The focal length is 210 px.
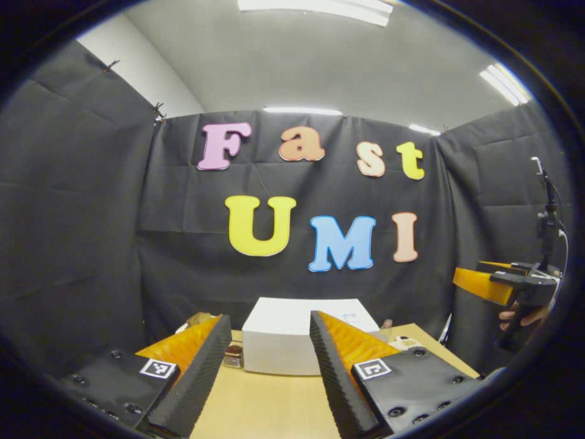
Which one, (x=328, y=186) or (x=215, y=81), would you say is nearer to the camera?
(x=328, y=186)

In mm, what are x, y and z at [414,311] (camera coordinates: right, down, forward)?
(815, 661, 1024)

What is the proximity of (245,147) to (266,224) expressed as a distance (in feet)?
1.772

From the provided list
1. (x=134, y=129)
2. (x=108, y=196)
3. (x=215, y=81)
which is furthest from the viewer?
(x=215, y=81)

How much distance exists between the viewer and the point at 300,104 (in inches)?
104.96

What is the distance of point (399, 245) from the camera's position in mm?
1106

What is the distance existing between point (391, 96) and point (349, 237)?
2552 mm

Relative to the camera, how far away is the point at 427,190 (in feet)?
3.860

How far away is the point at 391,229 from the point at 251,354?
3.387 feet

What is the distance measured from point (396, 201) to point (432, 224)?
334mm

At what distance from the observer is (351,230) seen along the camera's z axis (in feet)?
3.584

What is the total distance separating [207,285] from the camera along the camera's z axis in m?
0.937

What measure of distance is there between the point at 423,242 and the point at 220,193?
1.274 metres

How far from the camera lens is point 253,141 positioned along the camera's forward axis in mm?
1119

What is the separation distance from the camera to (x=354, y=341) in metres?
0.090

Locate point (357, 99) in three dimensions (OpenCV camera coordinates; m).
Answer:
(0.993, -1.949, 2.364)

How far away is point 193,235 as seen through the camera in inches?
37.57

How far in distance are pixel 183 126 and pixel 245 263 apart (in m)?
1.066

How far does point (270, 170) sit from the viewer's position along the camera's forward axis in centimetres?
109.1

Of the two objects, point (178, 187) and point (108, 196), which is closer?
point (108, 196)

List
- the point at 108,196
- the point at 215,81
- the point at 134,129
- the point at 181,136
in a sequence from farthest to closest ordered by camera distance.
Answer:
the point at 215,81 > the point at 181,136 > the point at 134,129 > the point at 108,196

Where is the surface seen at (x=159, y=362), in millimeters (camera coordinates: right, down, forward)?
(-57, 73, 53)
